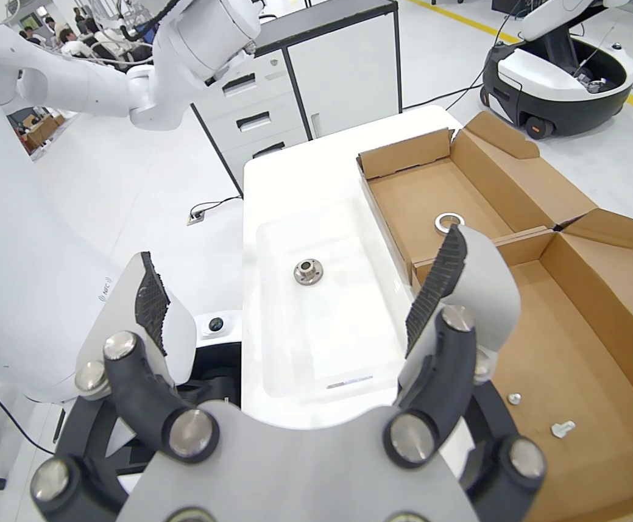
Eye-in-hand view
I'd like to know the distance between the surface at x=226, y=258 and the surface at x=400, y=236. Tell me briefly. ~48.0 inches
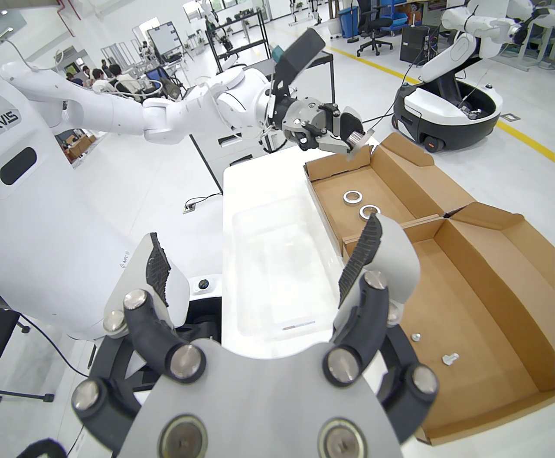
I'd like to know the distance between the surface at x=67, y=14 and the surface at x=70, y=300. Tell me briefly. ~293.0 inches
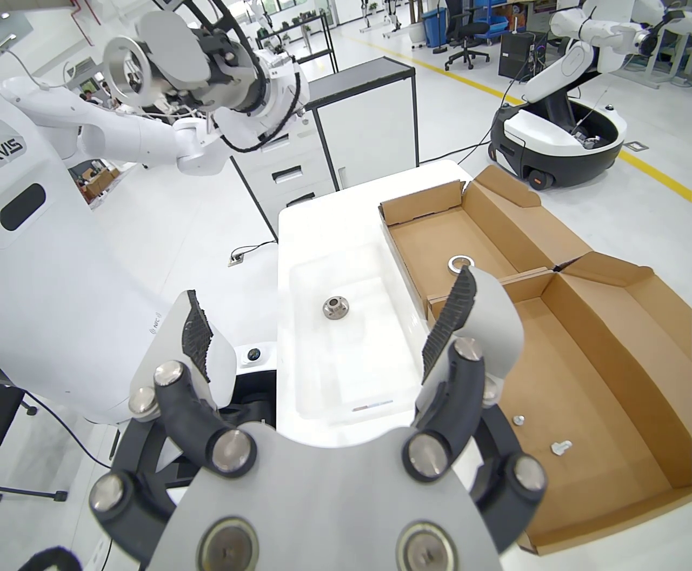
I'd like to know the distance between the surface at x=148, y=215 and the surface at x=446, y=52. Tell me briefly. ~193.1 inches
